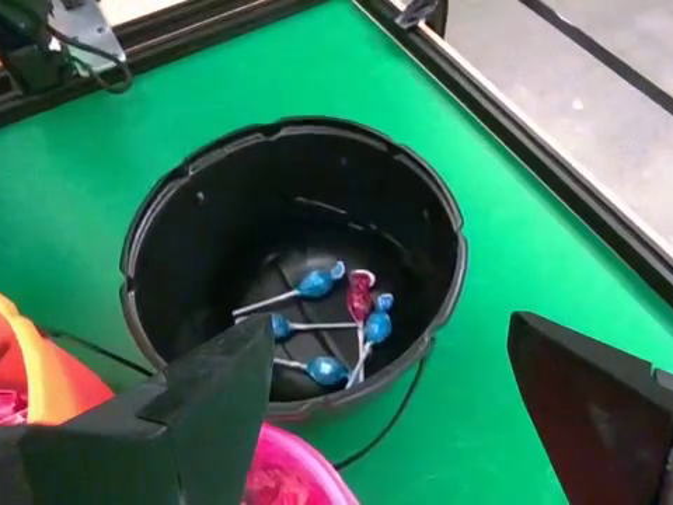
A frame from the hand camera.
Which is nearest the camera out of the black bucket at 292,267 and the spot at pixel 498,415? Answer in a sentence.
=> Between the black bucket at 292,267 and the spot at pixel 498,415, the one more in the foreground is the spot at pixel 498,415.
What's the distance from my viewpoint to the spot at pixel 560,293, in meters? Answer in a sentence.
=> Relative to the camera, the spot at pixel 560,293 sits at a depth of 0.362m.
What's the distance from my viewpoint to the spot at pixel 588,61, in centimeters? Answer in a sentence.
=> The spot at pixel 588,61 sits 174.1cm from the camera.
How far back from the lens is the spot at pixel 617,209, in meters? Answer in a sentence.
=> Looking through the camera, the spot at pixel 617,209 is about 0.382m away.
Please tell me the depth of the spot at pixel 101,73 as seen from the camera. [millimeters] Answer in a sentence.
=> The spot at pixel 101,73 sits 497mm from the camera.
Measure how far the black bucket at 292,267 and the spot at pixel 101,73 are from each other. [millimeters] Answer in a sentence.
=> As the crow flies, the black bucket at 292,267 to the spot at pixel 101,73 is 322mm.
